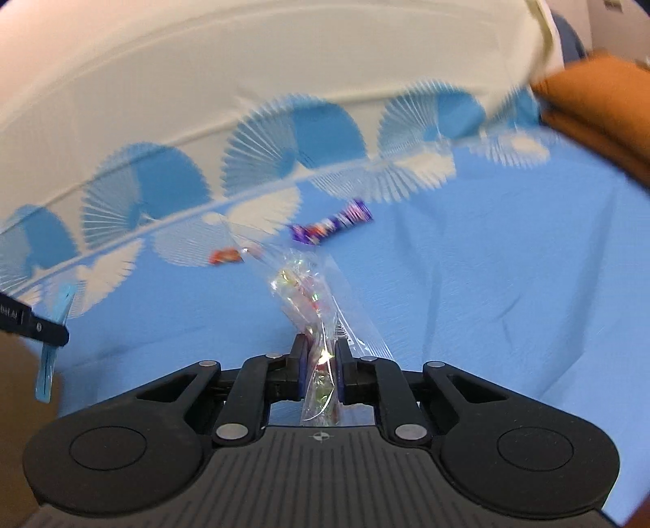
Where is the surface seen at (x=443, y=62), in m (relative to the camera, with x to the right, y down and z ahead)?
(0.252, -0.436, 0.487)

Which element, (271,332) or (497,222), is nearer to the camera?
(271,332)

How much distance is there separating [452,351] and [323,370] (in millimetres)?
167

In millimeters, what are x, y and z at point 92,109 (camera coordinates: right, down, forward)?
(-410, -289, 363)

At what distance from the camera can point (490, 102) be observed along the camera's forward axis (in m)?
0.528

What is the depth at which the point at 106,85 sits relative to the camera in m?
0.354

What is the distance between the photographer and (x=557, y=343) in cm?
21.0

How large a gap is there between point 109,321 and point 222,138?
348mm

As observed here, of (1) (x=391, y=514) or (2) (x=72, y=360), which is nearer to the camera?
(1) (x=391, y=514)

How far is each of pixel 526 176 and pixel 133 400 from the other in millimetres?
581

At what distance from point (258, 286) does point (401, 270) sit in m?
0.163

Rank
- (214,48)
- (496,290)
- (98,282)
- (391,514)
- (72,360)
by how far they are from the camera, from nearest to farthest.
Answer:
(391,514) < (496,290) < (72,360) < (214,48) < (98,282)

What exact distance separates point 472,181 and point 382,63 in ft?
0.928

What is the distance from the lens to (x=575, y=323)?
0.712 ft

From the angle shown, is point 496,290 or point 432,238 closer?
point 496,290

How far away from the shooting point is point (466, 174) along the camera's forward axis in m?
0.452

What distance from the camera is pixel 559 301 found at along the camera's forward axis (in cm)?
24.3

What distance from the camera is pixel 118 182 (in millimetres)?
440

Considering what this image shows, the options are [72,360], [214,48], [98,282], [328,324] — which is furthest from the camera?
[98,282]

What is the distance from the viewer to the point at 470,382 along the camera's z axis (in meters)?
0.076

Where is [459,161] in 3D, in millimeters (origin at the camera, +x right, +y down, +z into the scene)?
(248, -201, 488)

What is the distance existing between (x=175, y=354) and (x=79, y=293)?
0.313 m

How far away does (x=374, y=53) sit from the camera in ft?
1.506
